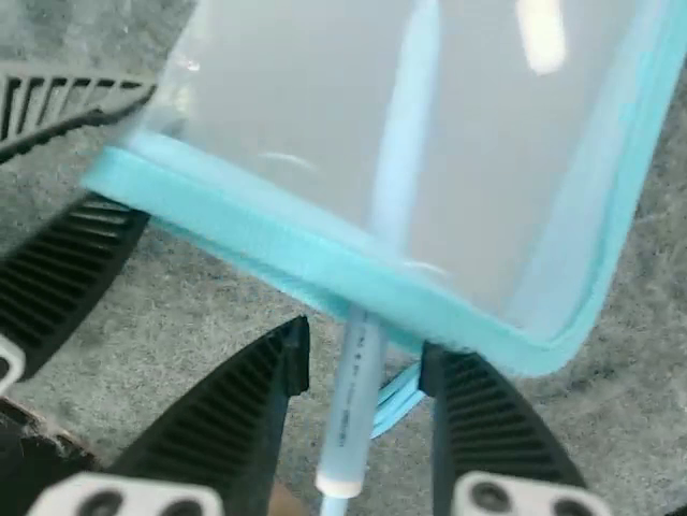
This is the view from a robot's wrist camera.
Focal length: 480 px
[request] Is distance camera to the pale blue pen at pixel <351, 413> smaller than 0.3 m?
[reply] yes
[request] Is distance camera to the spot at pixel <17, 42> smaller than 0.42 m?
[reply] yes
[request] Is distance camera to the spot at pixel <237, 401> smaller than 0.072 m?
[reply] no
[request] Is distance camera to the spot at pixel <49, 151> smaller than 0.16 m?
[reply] no
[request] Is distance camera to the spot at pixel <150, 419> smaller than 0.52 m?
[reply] yes
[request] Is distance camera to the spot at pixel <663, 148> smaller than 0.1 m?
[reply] no
